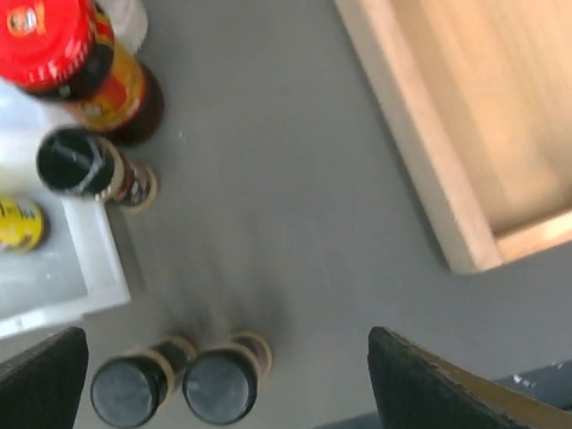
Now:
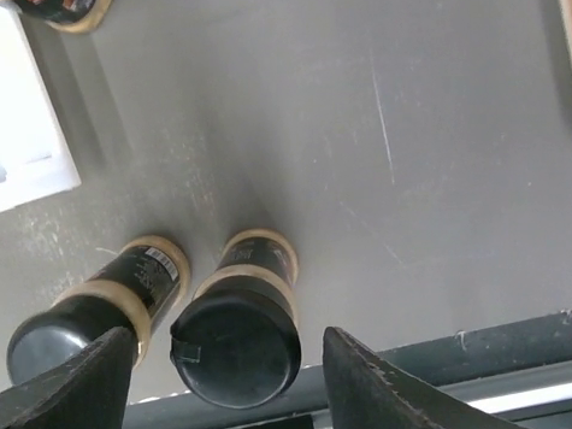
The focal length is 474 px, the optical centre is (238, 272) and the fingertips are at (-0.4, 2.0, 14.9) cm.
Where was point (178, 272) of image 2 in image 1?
[191, 357]
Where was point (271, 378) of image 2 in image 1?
[240, 397]
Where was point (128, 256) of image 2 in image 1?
[159, 344]
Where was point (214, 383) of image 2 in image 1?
[209, 406]
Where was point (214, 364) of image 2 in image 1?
[206, 390]
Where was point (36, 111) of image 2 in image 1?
[109, 257]
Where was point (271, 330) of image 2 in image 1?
[239, 372]
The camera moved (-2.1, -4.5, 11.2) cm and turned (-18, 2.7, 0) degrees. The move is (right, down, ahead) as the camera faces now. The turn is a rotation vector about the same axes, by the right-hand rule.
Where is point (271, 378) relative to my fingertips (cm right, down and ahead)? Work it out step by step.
Match in image 1: (240, 397)
Lens distortion: small
Corrected for the turn = (240, 397) rotated by (18, -2.7, 0) degrees = (218, 245)
Shift in y = 245 − 378 = -133 px
Pixels from centre = 245 − 272 = -27 px
Depth = (focal length × move down − pixels from centre × move ahead) / shift = (474 × (-4.5) − (-27) × 11.2) / (-133) = (-2133 − (-302.4)) / (-133) = -1830.6 / (-133) = 13.8 cm
Right of the camera = (x − centre x) × depth / focal length = (271 − 238) × 13.8 / 474 = 1.0 cm
Down from the camera = (y − centre y) × depth / focal length = (378 − 272) × 13.8 / 474 = 3.1 cm
From the fingertips = (right, down, depth) − fingertips = (1.0, 3.1, 13.8) − (-0.4, 2.0, 14.9) = (1.4, 1.1, -1.1) cm
Between the fingers? yes
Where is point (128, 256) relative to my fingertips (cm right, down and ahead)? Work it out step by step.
Match in image 1: (159, 344)
Lens distortion: small
Corrected for the turn = (159, 344) rotated by (18, -2.7, 0) degrees = (135, 194)
Shift in y = 194 − 256 = -62 px
Pixels from centre = 194 − 272 = -78 px
Depth = (focal length × move down − pixels from centre × move ahead) / shift = (474 × (-4.5) − (-78) × 11.2) / (-62) = (-2133 − (-873.6)) / (-62) = -1259.4 / (-62) = 20.3 cm
Right of the camera = (x − centre x) × depth / focal length = (128 − 238) × 20.3 / 474 = -4.7 cm
Down from the camera = (y − centre y) × depth / focal length = (256 − 272) × 20.3 / 474 = -0.7 cm
From the fingertips = (right, down, depth) − fingertips = (-4.7, -0.7, 20.3) − (-0.4, 2.0, 14.9) = (-4.3, -2.7, 5.4) cm
Between the fingers? no
